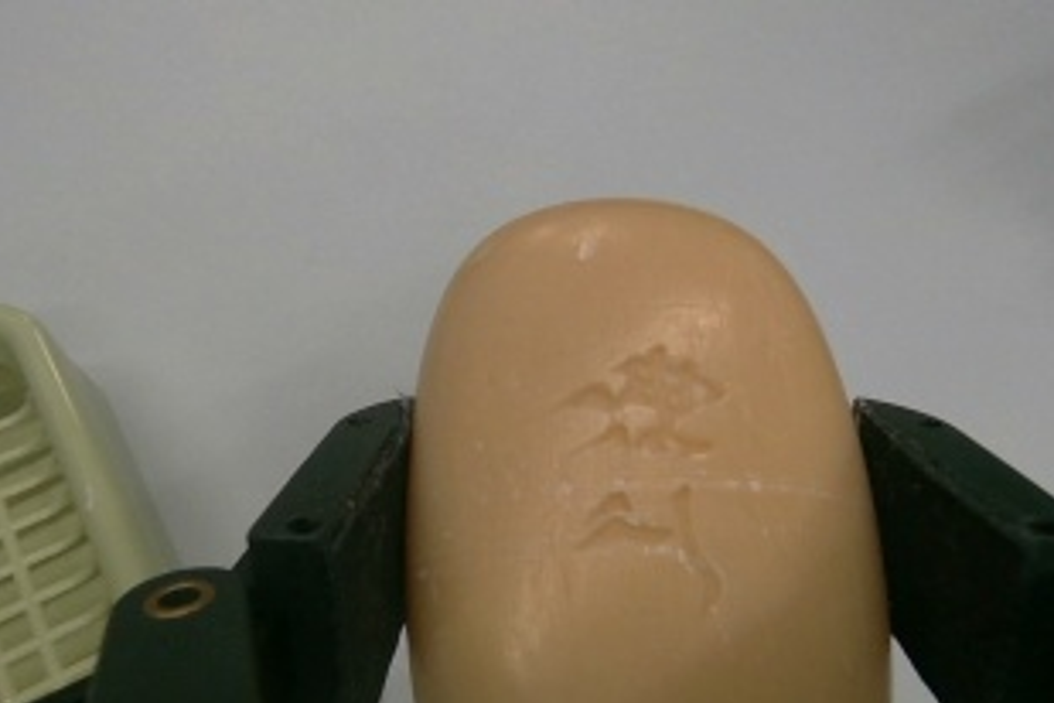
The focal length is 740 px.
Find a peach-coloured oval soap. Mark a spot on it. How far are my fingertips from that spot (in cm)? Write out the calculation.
Where the fingertips would meet: at (619, 459), depth ~ 11.4 cm
Peach-coloured oval soap: at (642, 568), depth ~ 7.5 cm
Ahead = object depth - fingertip depth = 7.5 - 11.4 = -3.9 cm
Right of the fingertips ~ -0.1 cm
Down from the fingertips ~ 0.9 cm
Distance = sqrt(ahead**2 + right**2 + down**2) = sqrt((-3.9)**2 + (-0.1)**2 + 0.9**2) = 4.0 cm
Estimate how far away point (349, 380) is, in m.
0.213
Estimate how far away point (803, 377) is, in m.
0.088
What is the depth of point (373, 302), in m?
0.230
